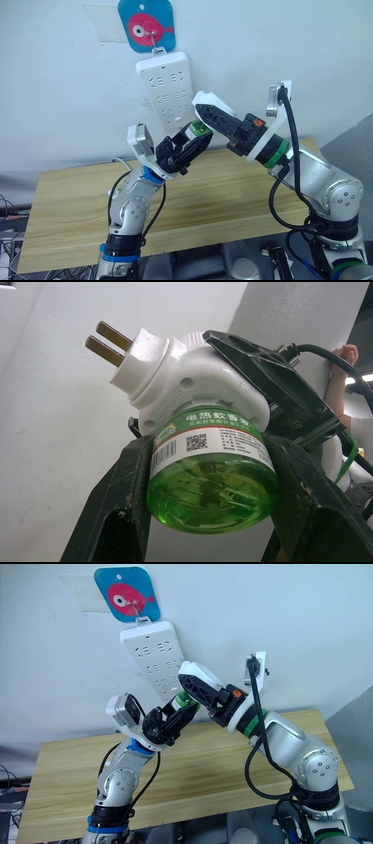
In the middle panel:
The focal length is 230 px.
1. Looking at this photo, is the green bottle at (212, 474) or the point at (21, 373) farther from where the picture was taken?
the point at (21, 373)
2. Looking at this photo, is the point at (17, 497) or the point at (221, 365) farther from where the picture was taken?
the point at (17, 497)
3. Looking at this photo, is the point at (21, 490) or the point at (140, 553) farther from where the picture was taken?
the point at (21, 490)
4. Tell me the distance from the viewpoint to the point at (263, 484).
roughly 6.8 cm
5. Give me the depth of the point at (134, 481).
roughly 6.5 cm
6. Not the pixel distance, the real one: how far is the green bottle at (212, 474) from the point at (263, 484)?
roughly 1.6 cm
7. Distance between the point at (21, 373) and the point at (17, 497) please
roughly 12.6 cm
